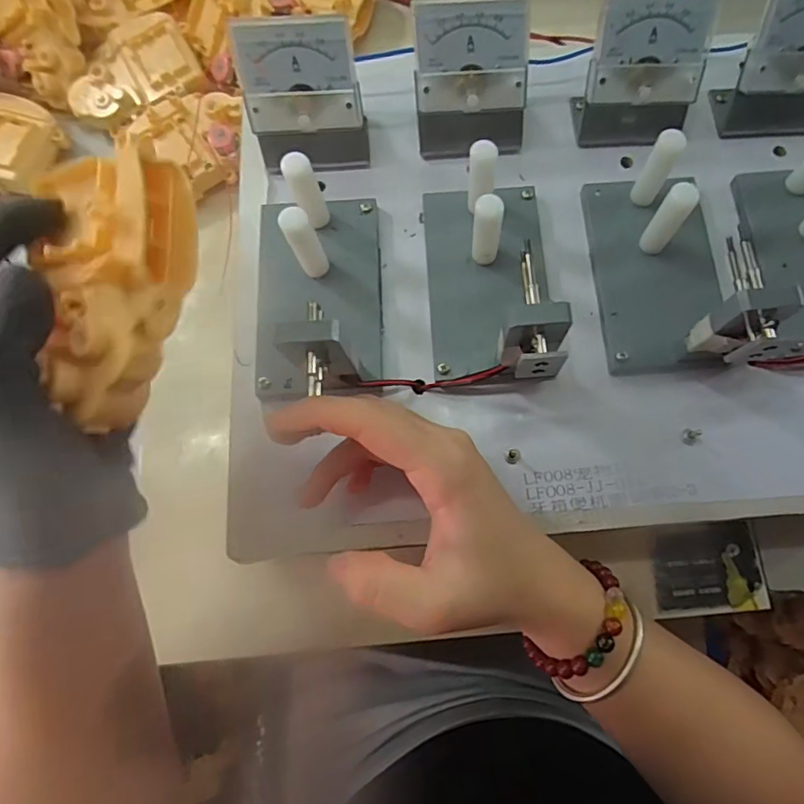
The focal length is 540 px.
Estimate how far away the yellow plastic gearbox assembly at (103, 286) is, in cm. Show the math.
Opposite edges: (117, 143), (115, 431)
Real size ≈ 10.0 cm
Size in the image = √((117 − 115)² + (431 − 143)²) = 288 px
Distance from the camera = focal length × real size / size in the image = 540 × 10.0 / 288 = 18.8 cm
